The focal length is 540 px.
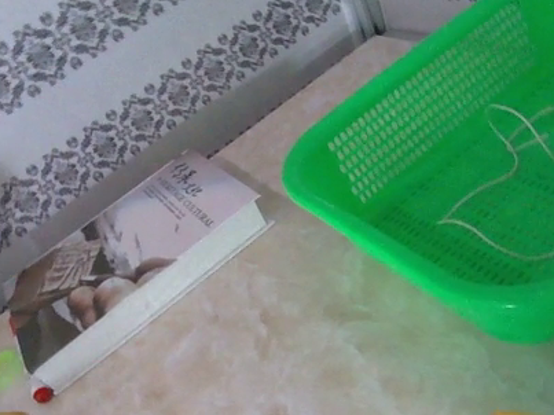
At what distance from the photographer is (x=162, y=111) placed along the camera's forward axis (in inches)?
28.43

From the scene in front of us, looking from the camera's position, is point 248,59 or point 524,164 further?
point 248,59

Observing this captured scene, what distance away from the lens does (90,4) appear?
62.7 centimetres

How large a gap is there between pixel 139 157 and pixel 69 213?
0.12 m

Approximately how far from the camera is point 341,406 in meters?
0.38

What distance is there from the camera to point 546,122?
50.0 cm

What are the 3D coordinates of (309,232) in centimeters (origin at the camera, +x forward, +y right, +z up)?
(52.5, 3.2, -2.5)

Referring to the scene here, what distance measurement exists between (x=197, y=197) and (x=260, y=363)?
0.21 m

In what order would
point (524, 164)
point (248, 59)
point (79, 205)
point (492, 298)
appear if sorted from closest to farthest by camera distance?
point (492, 298), point (524, 164), point (79, 205), point (248, 59)

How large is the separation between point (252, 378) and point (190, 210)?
203mm

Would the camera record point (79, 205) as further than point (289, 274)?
Yes

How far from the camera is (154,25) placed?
0.68 m

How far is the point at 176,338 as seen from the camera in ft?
1.60

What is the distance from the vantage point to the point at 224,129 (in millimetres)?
780

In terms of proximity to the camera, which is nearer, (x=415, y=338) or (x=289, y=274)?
(x=415, y=338)

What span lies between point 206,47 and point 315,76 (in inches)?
7.28

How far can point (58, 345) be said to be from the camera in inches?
18.92

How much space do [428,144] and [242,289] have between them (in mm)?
222

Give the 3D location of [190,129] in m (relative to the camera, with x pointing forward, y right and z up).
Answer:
(0.752, -0.120, 0.107)

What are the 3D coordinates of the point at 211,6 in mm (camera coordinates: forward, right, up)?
(706, -85, 259)

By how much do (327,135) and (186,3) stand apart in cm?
33.3

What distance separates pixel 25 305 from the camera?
0.55 m

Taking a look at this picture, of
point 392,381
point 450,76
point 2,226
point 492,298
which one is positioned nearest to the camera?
point 492,298
